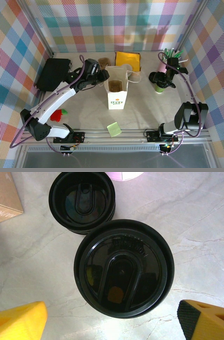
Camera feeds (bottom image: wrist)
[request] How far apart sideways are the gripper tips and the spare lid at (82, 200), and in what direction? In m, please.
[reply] 0.043 m to the left, roughly.
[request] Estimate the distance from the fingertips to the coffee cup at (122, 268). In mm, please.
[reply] Something like 34 mm.
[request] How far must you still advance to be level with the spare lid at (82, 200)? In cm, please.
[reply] About 14.6 cm along the axis.
